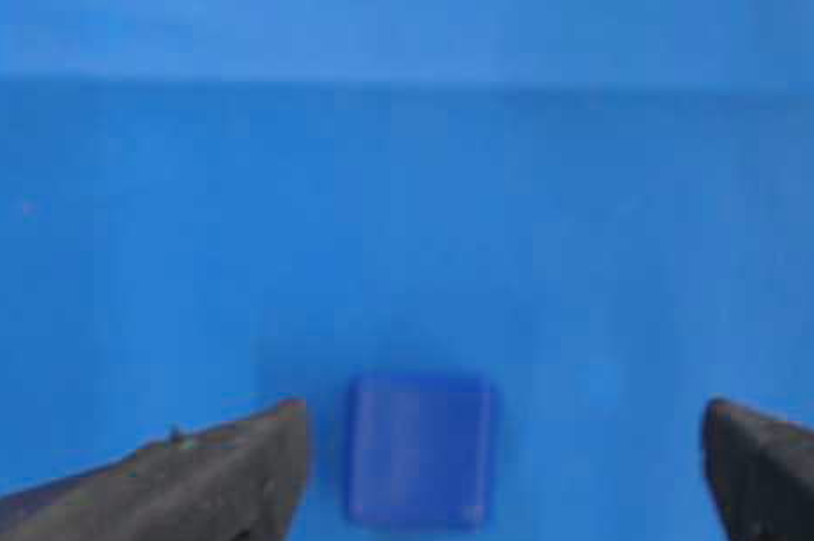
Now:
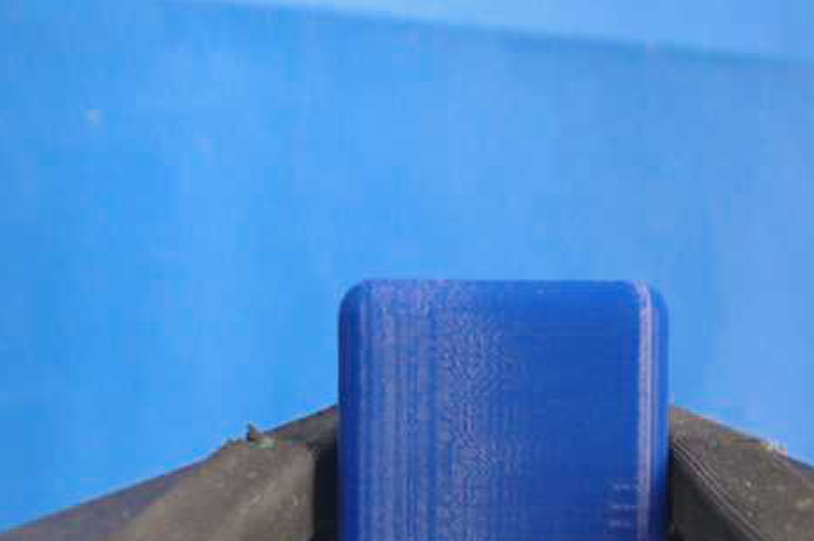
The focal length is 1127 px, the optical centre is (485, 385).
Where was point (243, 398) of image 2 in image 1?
hidden
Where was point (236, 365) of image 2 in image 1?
hidden
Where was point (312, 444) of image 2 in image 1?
on the gripper
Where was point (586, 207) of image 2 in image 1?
[536, 252]
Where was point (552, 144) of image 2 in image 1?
[497, 189]
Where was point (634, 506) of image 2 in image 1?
moved
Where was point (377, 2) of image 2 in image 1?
[303, 56]
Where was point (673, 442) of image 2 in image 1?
on the gripper
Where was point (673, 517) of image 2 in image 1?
on the gripper
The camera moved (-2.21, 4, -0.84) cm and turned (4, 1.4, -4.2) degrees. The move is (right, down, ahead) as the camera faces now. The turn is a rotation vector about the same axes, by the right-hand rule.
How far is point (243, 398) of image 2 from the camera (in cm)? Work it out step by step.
Match in image 1: hidden, so can't triangulate
Estimated depth: about 34.1 cm
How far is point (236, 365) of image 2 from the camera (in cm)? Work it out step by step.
Match in image 1: hidden, so can't triangulate
Estimated depth: about 34.2 cm
